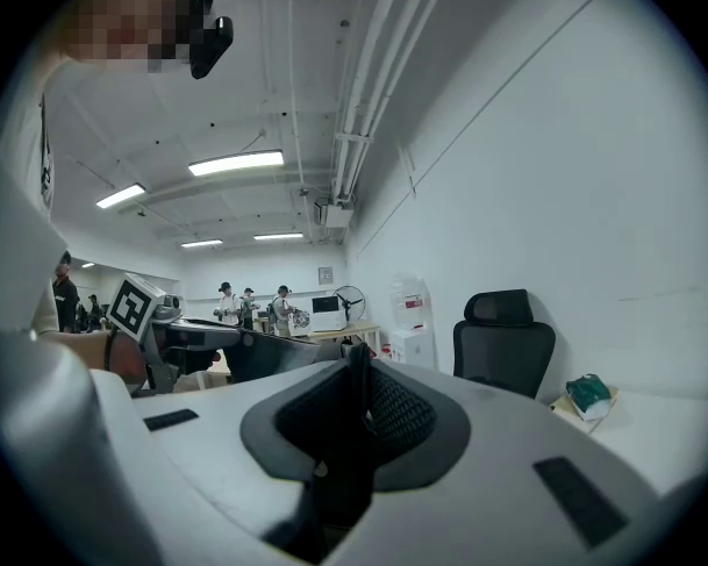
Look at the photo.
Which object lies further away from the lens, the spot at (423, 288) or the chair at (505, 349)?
the spot at (423, 288)
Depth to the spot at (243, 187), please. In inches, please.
105.5 inches
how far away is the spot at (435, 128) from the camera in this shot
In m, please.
1.012 meters
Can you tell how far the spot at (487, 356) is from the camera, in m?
0.723 meters
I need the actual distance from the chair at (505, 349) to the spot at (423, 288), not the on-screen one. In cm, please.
90.5 centimeters
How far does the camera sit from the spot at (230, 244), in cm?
458.9 centimeters
